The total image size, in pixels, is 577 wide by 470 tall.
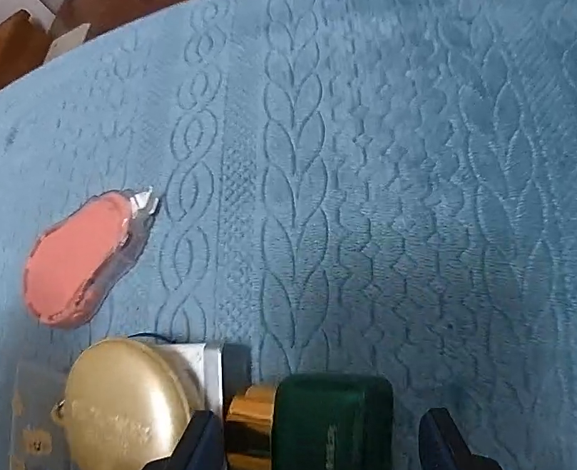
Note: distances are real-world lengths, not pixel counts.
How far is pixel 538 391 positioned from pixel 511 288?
0.035m

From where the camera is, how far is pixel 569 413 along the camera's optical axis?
11.0cm

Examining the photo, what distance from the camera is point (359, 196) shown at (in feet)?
0.517

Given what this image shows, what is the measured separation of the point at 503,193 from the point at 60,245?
0.595 feet

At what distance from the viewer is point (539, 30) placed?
0.158 m

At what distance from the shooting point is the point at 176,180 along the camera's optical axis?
0.614 ft

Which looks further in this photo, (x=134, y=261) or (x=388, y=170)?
(x=134, y=261)

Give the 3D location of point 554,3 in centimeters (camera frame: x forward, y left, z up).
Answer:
(16.0, -12.0, 11.6)

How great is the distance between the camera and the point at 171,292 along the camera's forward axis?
0.169 m

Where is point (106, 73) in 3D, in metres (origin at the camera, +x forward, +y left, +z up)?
(0.236, 0.108, 0.099)

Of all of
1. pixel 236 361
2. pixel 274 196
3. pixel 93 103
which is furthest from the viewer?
pixel 93 103

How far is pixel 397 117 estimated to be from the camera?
163 mm

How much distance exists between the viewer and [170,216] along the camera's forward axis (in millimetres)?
182

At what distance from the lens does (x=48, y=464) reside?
5.26 inches

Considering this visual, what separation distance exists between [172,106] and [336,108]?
0.083 metres

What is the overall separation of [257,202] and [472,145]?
8.4 centimetres

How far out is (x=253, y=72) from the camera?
19.5cm

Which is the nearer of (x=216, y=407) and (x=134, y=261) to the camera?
(x=216, y=407)

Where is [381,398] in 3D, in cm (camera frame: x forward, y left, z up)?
(11.3, -2.5, -4.4)

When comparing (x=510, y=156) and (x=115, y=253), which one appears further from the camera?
(x=115, y=253)

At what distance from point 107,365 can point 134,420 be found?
19 millimetres

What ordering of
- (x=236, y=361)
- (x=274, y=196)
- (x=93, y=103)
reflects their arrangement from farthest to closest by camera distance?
(x=93, y=103)
(x=274, y=196)
(x=236, y=361)
